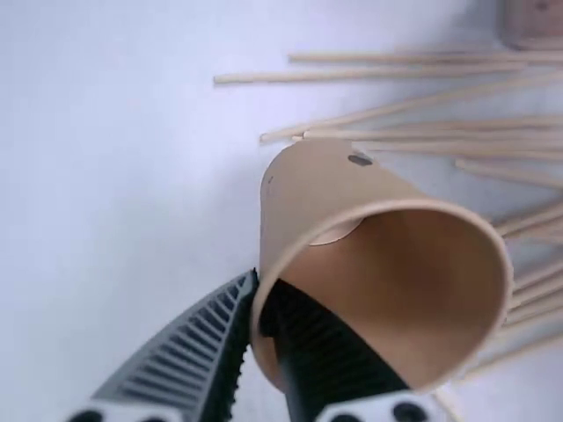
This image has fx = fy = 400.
please estimate depth for point (114, 179)
Measure in centimeters. Answer: That's 29.7 cm.
please estimate depth for point (433, 327)
Measure in centimeters. Answer: That's 14.6 cm.
please estimate depth for point (32, 264)
Measure in centimeters. Answer: That's 30.9 cm.
please estimate depth for point (9, 290)
Measure in centimeters. Answer: That's 31.3 cm.
please estimate depth for point (18, 214)
Measure in centimeters. Answer: That's 32.2 cm.
please estimate depth for point (234, 15)
Measure in centimeters. Answer: That's 28.6 cm.
Is point (235, 192) in excess of 20 cm from the lens? Yes or no? Answer: yes
If you stretched a string from point (9, 290) straight to point (234, 15), how long would it be (centimeters)? Answer: Approximately 27.3 cm.
